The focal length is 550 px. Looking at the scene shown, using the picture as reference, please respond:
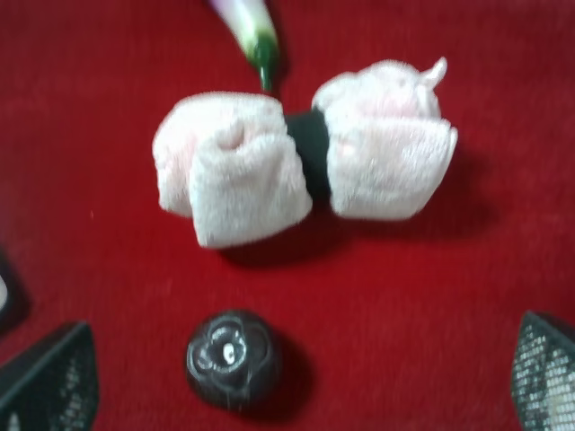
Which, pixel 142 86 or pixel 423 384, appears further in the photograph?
pixel 142 86

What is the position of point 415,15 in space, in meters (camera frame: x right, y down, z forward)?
(0.101, -0.161, 0.444)

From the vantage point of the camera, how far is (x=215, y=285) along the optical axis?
37.7 centimetres

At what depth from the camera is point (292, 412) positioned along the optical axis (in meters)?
0.35

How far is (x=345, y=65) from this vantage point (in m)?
0.43

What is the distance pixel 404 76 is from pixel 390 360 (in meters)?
0.18

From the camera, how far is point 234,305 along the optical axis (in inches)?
14.67

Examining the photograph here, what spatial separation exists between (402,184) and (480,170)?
0.10m

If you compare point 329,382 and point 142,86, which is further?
point 142,86

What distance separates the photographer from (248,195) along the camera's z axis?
0.32m

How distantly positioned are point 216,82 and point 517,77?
9.10 inches

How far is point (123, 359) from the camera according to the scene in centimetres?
36.3

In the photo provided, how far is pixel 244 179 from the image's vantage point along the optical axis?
0.31 meters

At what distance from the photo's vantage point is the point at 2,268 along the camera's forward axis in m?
0.39

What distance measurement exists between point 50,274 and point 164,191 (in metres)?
0.11

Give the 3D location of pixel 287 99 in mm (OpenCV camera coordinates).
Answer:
(-2, -90, 421)

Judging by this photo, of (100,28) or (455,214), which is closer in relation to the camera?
(455,214)

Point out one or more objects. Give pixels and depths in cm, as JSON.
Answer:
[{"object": "ball", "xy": [232, 359], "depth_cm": 31.1}]
